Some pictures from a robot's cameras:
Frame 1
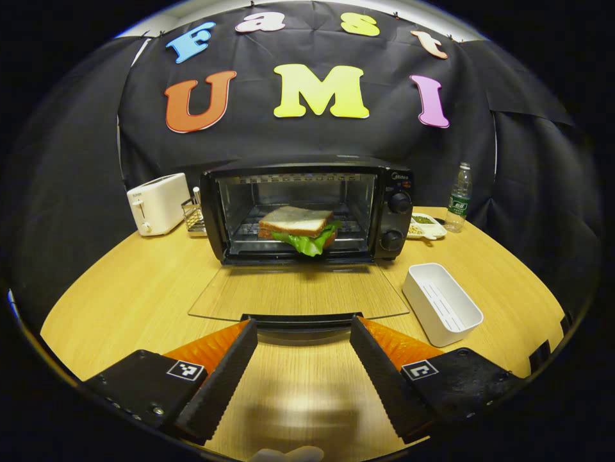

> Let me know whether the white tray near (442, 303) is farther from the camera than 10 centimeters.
yes
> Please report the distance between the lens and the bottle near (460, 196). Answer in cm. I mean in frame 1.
41.4
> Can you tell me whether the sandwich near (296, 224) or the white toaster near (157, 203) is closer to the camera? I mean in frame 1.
sandwich
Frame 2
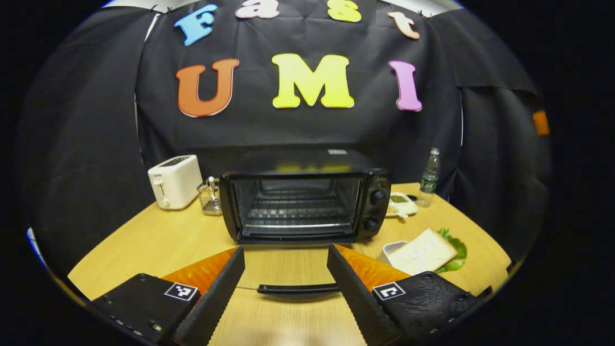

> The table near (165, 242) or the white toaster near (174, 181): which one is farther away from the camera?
white toaster
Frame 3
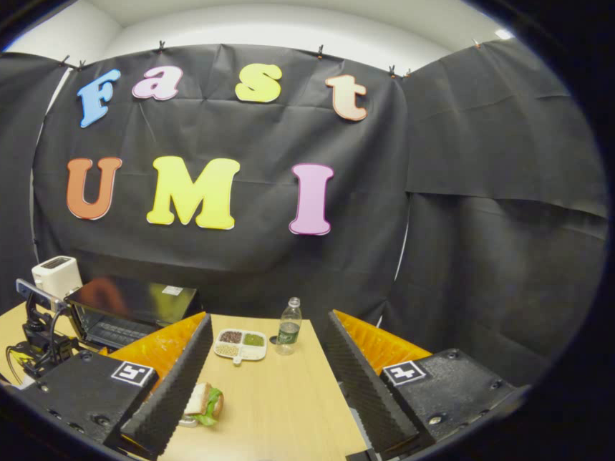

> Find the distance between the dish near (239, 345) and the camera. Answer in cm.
60.2
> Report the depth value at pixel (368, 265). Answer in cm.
92.4
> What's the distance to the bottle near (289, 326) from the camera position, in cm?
59.5
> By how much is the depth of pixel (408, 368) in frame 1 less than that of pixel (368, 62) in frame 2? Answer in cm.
57.6
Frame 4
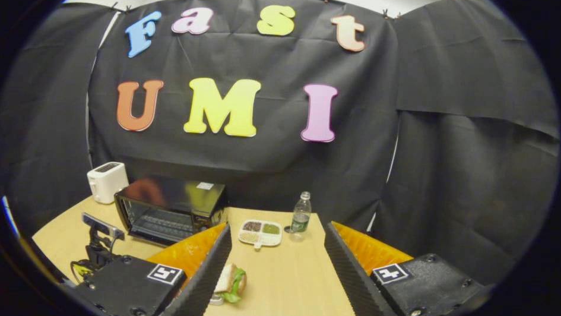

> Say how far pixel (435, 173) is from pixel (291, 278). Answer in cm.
69.8
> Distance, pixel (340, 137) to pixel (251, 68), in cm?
55.0
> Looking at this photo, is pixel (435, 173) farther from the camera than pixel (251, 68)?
no
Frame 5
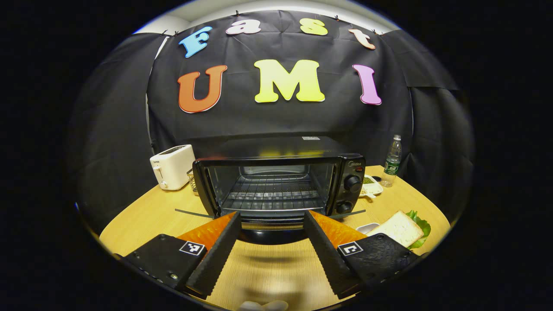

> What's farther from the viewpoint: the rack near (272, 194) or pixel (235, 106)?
pixel (235, 106)
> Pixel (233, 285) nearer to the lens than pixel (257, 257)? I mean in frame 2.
yes
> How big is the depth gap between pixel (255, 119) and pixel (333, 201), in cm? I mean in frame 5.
34.6
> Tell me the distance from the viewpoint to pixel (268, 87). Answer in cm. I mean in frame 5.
55.9
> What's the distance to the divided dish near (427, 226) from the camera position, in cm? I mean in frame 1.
46.6
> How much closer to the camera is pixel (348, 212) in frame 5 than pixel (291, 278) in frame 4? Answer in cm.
20.6
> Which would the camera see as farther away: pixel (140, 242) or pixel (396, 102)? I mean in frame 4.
pixel (396, 102)
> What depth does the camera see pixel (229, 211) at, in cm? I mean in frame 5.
28.9
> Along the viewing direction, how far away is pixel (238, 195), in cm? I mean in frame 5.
34.5
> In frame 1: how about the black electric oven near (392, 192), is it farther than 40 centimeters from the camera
no
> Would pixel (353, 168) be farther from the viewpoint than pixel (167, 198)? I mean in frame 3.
yes
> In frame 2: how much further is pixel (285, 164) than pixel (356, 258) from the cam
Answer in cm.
25.2
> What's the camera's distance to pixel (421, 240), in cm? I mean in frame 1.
43.9
